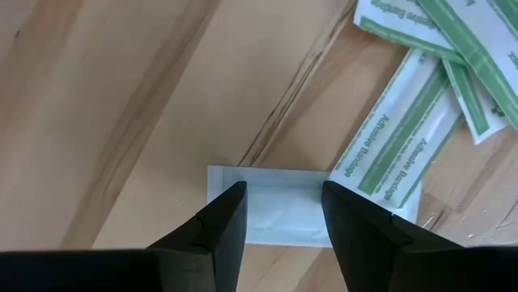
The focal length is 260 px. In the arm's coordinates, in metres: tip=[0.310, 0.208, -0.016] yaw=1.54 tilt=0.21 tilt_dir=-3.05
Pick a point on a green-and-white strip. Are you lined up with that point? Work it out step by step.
Green-and-white strip: pixel (388, 154)
Where the gripper would land: (288, 189)
Gap right in the picture ≈ 0.045 m
Gap up in the picture ≈ 0.014 m
Picture right, in the arm's axes = (cos(yaw), sin(yaw)) = (cos(1.54), sin(1.54)) = (0.031, 1.000)
Picture up, in the arm's axes = (-sin(yaw), cos(yaw)) = (-1.000, 0.031)
Move = gap right * picture right + gap up * picture up = 0.045 * (0.031, 1.000) + 0.014 * (-1.000, 0.031) = (-0.013, 0.045) m
Target = tip + move = (0.310, 0.208) + (-0.013, 0.045) = (0.297, 0.253) m
Distance to move = sqrt((-0.013)^2 + 0.045^2) = 0.047 m
Lined up (within 0.02 m)? 0.047 >= 0.02, so no
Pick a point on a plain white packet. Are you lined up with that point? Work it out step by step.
Plain white packet: pixel (275, 212)
Where the gripper would land: (288, 189)
Gap right in the picture ≈ -0.006 m
Gap up in the picture ≈ -0.010 m
Picture right, in the arm's axes = (cos(yaw), sin(yaw)) = (cos(1.54), sin(1.54)) = (0.031, 1.000)
Picture up, in the arm's axes = (-sin(yaw), cos(yaw)) = (-1.000, 0.031)
Move = gap right * picture right + gap up * picture up = -0.006 * (0.031, 1.000) + (-0.010) * (-1.000, 0.031) = (0.010, -0.006) m
Target = tip + move = (0.310, 0.208) + (0.010, -0.006) = (0.320, 0.202) m
Distance to move = sqrt(0.010^2 + (-0.006)^2) = 0.012 m
Lined up (within 0.02 m)? 0.012 < 0.02, so yes
